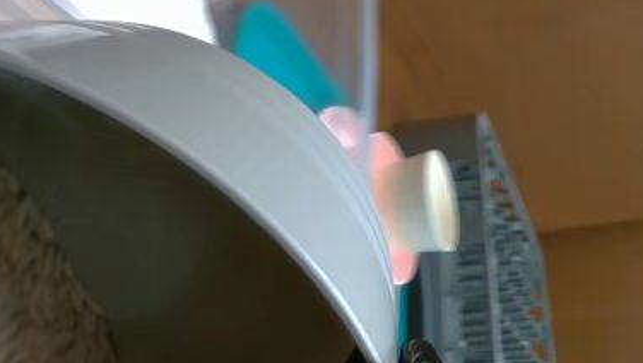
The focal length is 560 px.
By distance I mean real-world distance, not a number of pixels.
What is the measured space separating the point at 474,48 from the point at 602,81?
19.4 centimetres

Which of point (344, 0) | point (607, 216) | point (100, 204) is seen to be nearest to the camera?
point (100, 204)

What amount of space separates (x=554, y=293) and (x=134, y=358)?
1.144m

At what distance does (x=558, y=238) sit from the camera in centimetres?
118.3

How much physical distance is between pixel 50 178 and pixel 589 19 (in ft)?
2.130

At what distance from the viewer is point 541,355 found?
2.650ft

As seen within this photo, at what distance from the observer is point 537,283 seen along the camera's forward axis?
3.060ft

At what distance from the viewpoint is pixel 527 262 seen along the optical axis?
893 mm

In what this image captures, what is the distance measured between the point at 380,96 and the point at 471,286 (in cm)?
22.8

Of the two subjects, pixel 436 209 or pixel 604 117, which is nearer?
pixel 436 209

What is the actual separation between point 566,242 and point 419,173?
0.923 m

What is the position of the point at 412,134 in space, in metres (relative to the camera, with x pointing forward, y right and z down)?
(0.635, 0.107, -0.054)

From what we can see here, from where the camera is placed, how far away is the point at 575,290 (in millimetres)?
1115

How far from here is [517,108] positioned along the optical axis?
0.789m

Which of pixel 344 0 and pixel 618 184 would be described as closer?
pixel 344 0

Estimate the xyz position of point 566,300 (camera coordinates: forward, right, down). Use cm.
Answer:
(111.5, 51.6, 25.1)

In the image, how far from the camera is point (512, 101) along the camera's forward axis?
0.778 meters

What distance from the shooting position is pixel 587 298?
1095 mm

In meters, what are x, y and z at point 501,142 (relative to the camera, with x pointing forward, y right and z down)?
(0.875, 0.295, -0.062)

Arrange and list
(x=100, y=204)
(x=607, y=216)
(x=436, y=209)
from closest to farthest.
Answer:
(x=100, y=204)
(x=436, y=209)
(x=607, y=216)

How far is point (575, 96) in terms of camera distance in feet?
2.458

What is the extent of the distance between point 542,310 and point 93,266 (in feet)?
2.896

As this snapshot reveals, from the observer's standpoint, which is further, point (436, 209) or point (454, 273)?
point (454, 273)
